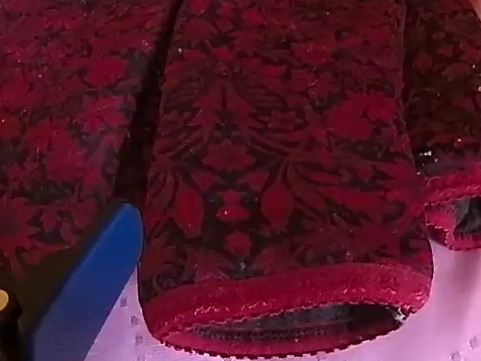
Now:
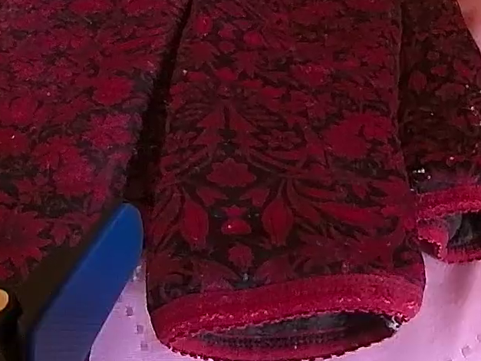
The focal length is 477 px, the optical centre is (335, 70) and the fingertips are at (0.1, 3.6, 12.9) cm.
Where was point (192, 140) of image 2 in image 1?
[188, 121]
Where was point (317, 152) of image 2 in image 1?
[319, 134]
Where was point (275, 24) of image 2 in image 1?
[275, 2]
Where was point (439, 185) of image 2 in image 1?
[446, 168]
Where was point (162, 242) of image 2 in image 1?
[155, 229]
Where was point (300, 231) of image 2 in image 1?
[302, 217]
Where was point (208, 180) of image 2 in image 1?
[203, 164]
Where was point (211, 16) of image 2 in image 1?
out of view
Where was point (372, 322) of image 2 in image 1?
[377, 314]
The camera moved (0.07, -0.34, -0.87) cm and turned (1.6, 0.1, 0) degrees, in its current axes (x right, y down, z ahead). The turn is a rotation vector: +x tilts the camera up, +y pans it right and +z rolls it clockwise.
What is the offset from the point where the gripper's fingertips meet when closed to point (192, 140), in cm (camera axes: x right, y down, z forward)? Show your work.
In image 1: (188, 121)
Lens distortion: small
Corrected for the turn = (188, 121) rotated by (-1.6, -0.1, 0) degrees = (187, 135)
Disparity in x = 187 − 192 = -5 px, too small to triangulate
Depth ≈ 16.6 cm
Right of the camera ≈ -5.2 cm
Down from the camera ≈ 2.5 cm
From the fingertips = (right, down, depth) − fingertips = (-5.2, 2.5, 16.6) − (0.1, 3.6, 12.9) = (-5.3, -1.1, 3.7) cm
If I closed now, would that point be between the fingertips? no
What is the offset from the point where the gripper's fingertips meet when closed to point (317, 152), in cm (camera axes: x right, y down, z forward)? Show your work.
In image 1: (319, 134)
Lens distortion: small
Corrected for the turn = (319, 134) rotated by (-1.6, -0.1, 0) degrees = (318, 148)
Disparity in y = 148 − 152 = -4 px, too small to triangulate
Depth ≈ 17.7 cm
Right of the camera = (x − centre x) × depth ÷ focal length = (317 − 335) × 17.7 ÷ 477 = -0.7 cm
Down from the camera = (y − centre y) × depth ÷ focal length = (152 − 70) × 17.7 ÷ 477 = 3.0 cm
From the fingertips = (right, down, depth) − fingertips = (-0.7, 3.0, 17.7) − (0.1, 3.6, 12.9) = (-0.8, -0.6, 4.8) cm
If I closed now, would that point be between the fingertips? no
